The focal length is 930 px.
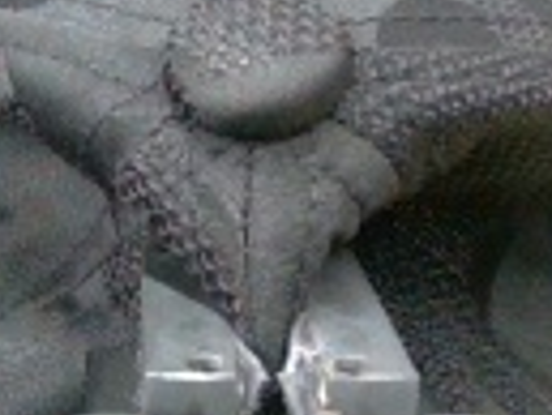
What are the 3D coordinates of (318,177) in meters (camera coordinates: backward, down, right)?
(-0.100, -0.003, 0.004)

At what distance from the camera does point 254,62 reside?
99mm

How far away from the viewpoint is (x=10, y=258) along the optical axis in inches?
4.73

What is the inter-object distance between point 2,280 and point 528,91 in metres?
0.07

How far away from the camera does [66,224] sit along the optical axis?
0.11m

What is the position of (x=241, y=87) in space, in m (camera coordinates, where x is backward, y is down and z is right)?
(-0.097, -0.012, -0.004)

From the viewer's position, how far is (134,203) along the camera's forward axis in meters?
0.10

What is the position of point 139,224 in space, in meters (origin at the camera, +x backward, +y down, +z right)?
(-0.100, 0.002, -0.015)

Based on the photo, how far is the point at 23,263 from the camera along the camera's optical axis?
0.12 m

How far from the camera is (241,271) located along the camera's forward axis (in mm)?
95

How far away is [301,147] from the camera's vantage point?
10.1cm

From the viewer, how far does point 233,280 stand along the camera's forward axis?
3.74 inches

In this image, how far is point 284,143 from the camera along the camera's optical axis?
0.10 m
